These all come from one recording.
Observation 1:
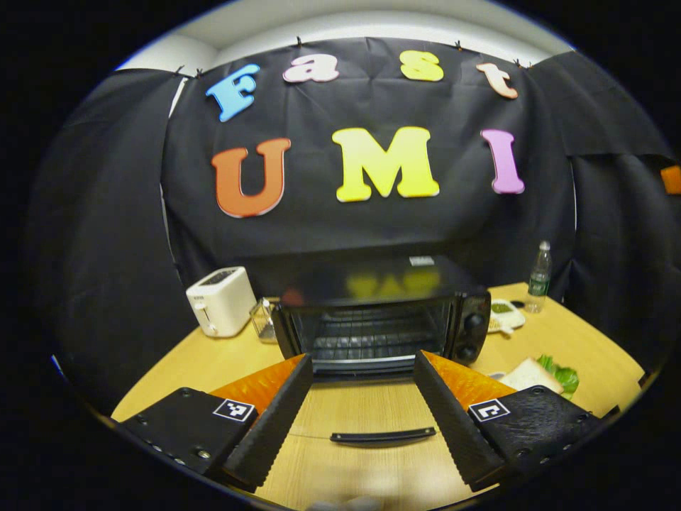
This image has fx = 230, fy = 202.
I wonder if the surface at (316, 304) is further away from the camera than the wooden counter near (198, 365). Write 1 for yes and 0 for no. 0
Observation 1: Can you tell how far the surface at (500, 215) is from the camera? About 0.592 m.
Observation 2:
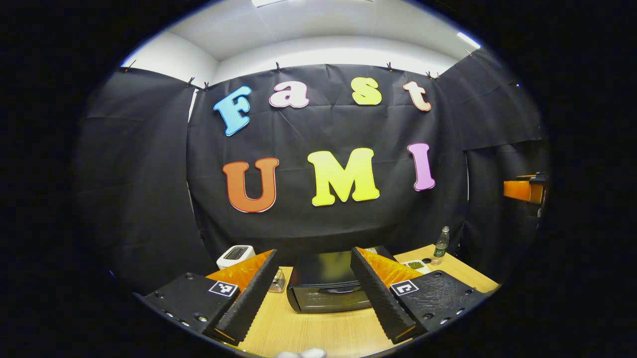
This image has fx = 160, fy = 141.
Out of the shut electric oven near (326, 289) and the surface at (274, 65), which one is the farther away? The surface at (274, 65).
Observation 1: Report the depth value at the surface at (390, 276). About 0.368 m.
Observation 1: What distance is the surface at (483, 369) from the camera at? About 0.292 m.
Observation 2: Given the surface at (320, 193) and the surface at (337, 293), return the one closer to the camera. The surface at (337, 293).
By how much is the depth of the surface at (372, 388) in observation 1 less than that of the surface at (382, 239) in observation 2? 0.366 m.
